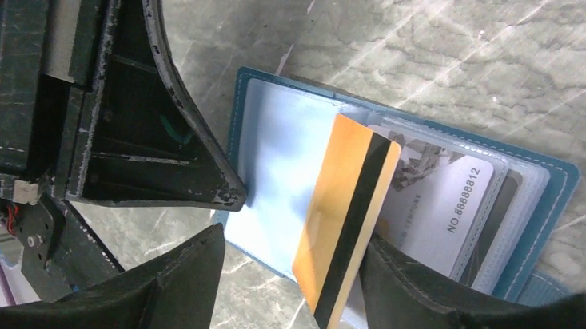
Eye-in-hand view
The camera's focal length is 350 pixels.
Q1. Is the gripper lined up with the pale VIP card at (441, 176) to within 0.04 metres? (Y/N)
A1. N

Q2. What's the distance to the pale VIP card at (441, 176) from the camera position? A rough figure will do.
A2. ~0.13 metres

